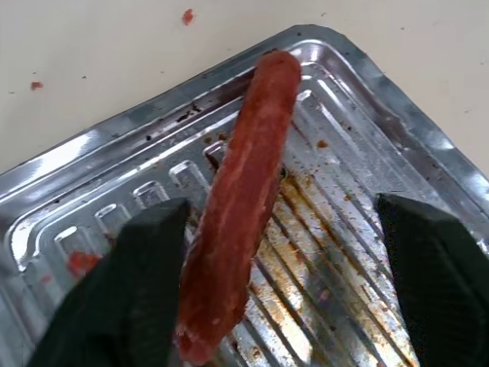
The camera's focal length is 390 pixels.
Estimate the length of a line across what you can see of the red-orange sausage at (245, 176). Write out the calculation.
Physical span ≈ 10.0 cm
Edge pixels: (193, 363), (281, 51)
Span in the image = √((281 - 193)² + (363 - 51)²) = 324 px
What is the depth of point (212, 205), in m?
0.110
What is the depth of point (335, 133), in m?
0.143
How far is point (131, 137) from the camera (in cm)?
13.3
